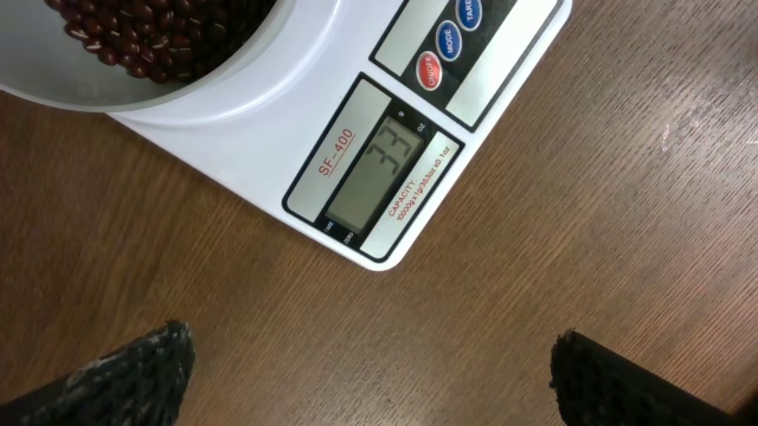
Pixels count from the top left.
Prompt: Edge to edge, how wide is the display located at <396, 143>, in mm?
Response: 18

Prompt: So how far away from us is the white scale located at <344, 124> in this picture, in mm?
Response: 165

Prompt: depth of the display located at <396, 143>
(in mm)
Response: 170

